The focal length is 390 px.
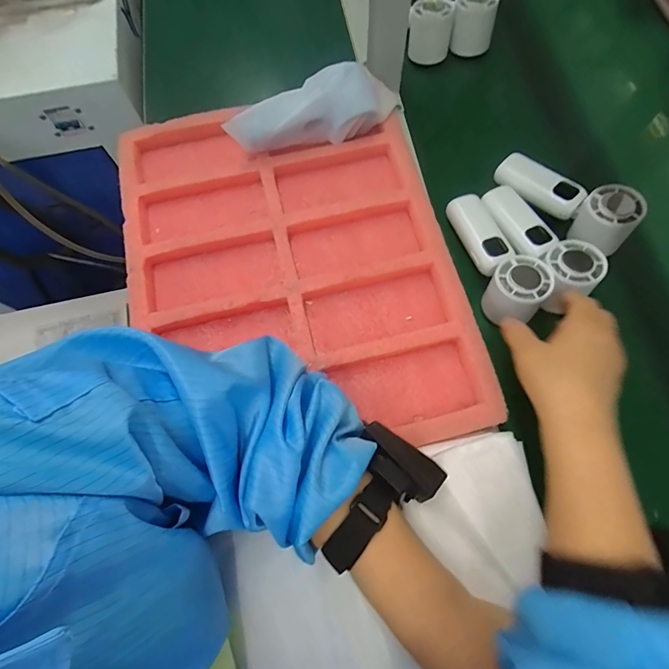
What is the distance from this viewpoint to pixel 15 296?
2.937ft

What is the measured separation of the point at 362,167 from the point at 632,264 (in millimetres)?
337

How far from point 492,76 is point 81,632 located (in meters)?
0.85

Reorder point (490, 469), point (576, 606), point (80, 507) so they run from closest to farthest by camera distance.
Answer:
1. point (80, 507)
2. point (576, 606)
3. point (490, 469)

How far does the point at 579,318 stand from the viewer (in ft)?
0.97

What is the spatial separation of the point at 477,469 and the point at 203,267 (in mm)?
338

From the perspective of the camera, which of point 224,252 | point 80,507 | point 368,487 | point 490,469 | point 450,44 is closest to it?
point 80,507

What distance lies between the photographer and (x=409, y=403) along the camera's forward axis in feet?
1.21

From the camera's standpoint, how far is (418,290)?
0.40m

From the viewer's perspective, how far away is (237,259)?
1.387 feet

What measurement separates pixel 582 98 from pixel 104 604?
91.1 cm

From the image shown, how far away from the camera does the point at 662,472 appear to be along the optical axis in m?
0.39

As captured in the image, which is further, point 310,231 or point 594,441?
point 310,231

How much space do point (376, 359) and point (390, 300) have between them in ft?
0.22

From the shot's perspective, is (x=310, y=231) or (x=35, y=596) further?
(x=310, y=231)

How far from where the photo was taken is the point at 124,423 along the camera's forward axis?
0.19 meters

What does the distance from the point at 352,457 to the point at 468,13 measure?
22.26 inches

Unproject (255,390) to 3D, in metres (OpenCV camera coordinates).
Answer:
(-0.054, 0.038, 0.266)

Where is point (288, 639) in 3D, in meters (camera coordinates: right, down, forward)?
(-0.039, 0.264, 0.333)

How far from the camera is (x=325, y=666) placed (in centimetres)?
32.1

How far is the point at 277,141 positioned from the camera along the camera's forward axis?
436 millimetres

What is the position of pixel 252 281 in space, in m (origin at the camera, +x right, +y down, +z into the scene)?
(-0.086, -0.055, 0.401)
